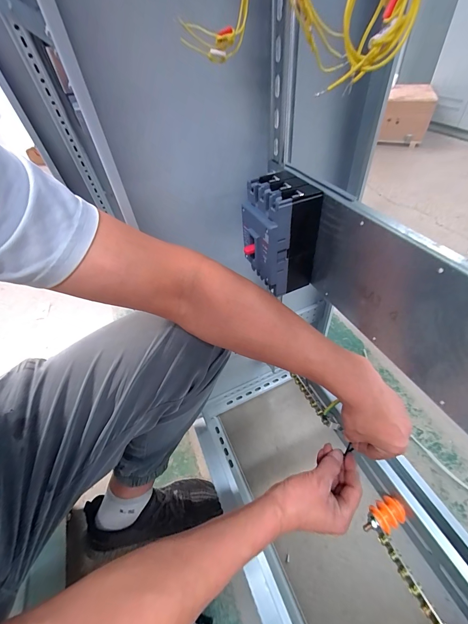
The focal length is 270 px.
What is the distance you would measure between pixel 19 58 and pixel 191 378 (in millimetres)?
459

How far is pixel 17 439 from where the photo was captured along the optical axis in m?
0.34

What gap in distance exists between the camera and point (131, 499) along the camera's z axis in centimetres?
48.9

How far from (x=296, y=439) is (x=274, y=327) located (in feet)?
1.70

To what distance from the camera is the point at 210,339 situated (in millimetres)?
330

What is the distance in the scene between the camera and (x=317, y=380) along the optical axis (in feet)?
1.02

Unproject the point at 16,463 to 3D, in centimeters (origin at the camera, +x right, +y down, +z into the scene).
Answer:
(-26.1, 18.4, 33.8)

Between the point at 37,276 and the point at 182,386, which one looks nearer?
the point at 37,276

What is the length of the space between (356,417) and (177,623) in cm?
25.7

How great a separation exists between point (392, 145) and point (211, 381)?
2524mm

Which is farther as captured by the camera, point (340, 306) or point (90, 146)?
point (90, 146)

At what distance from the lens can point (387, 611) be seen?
47.2 centimetres

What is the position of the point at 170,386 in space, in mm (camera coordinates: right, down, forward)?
(-82, 96, 353)

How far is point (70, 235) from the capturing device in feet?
0.74

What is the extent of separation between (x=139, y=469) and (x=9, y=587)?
176 mm

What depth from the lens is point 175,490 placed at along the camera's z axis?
59.7 centimetres

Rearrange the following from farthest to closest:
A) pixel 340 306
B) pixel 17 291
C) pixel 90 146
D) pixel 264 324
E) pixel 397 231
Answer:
pixel 17 291 > pixel 90 146 > pixel 340 306 > pixel 264 324 > pixel 397 231

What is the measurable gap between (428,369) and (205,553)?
291 millimetres

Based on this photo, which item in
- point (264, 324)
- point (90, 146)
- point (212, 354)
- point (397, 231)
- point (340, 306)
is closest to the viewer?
point (397, 231)

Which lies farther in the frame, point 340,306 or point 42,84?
point 42,84

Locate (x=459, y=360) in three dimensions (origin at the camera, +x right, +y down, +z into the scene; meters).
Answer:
(0.181, 0.040, 0.211)

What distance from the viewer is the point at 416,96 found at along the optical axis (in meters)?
1.97

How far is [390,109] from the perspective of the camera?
1.93 m
